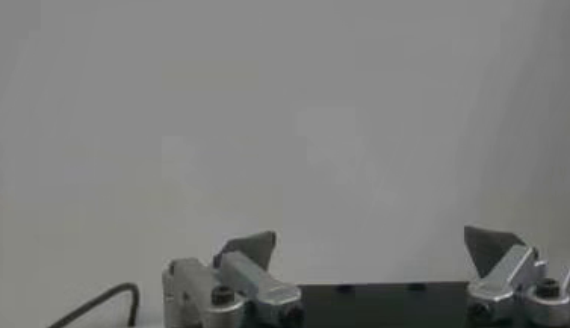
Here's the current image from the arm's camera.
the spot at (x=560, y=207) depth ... 22.9 inches.
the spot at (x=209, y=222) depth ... 22.4 inches.
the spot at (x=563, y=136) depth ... 22.6 inches.
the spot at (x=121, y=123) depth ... 21.9 inches.
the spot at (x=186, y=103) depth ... 21.9 inches.
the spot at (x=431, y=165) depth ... 22.5 inches.
